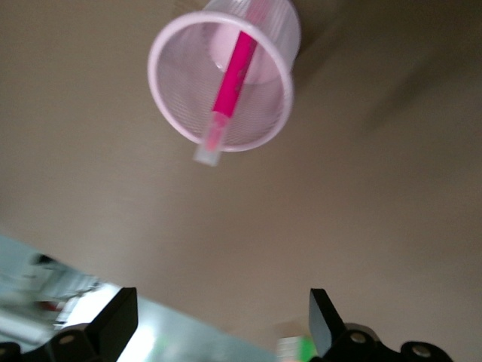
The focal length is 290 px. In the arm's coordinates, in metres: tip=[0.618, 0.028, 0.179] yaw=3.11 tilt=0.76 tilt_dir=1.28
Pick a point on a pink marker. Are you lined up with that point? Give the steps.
Pink marker: at (235, 68)
Where the gripper would land if lowered straight down: (273, 120)
Error right in the image ≈ -0.019 m
Error up in the image ≈ 0.075 m
Image right, in the arm's axes = (cos(yaw), sin(yaw)) = (cos(3.11), sin(3.11)) = (-1.000, 0.032)
Image up, in the arm's axes = (-sin(yaw), cos(yaw)) = (-0.032, -1.000)
Move = error right × image right + error up × image up = -0.019 × (-1.000, 0.032) + 0.075 × (-0.032, -1.000) = (0.017, -0.076) m
New position = tip + move = (0.618, 0.028) + (0.017, -0.076) = (0.635, -0.048) m
Distance to move = √(0.017² + (-0.076)²) = 0.078 m
Lined up (within 0.02 m)? 0.078 ≥ 0.02, so no
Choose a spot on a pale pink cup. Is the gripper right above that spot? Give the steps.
Pale pink cup: at (169, 113)
Where the gripper would land if lowered straight down: (273, 120)
Error right in the image ≈ -0.053 m
Error up in the image ≈ 0.060 m
Image right, in the arm's axes = (cos(yaw), sin(yaw)) = (cos(3.11), sin(3.11)) = (-1.000, 0.032)
Image up, in the arm's axes = (-sin(yaw), cos(yaw)) = (-0.032, -1.000)
Move = error right × image right + error up × image up = -0.053 × (-1.000, 0.032) + 0.060 × (-0.032, -1.000) = (0.051, -0.062) m
New position = tip + move = (0.618, 0.028) + (0.051, -0.062) = (0.669, -0.034) m
Distance to move = √(0.051² + (-0.062)²) = 0.080 m
Lined up (within 0.02 m)? 0.080 ≥ 0.02, so no
